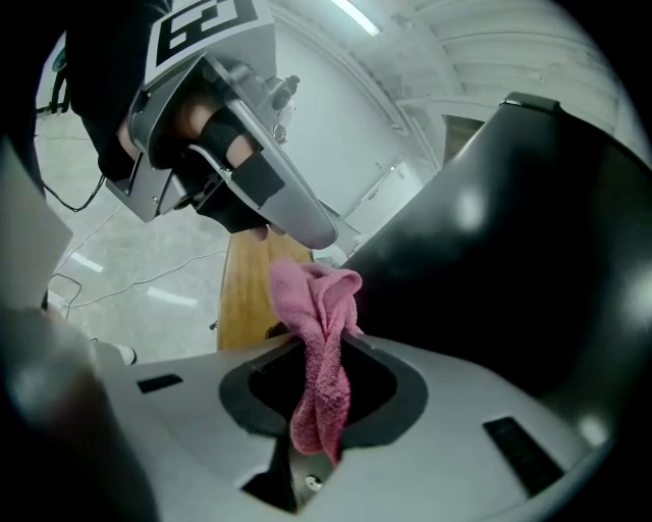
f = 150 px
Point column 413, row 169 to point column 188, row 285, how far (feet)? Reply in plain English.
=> Roughly 15.0 ft in a straight line.
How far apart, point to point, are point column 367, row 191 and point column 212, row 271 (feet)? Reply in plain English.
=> Just about 11.5 ft.
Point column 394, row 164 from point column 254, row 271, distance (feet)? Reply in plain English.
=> Straight line: 13.0 ft.
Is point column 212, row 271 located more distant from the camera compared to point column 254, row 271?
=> Yes.
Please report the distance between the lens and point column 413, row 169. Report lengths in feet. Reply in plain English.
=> 10.5 ft, roughly.
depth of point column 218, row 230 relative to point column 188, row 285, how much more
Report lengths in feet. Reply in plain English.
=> Roughly 1.6 ft farther from the camera.
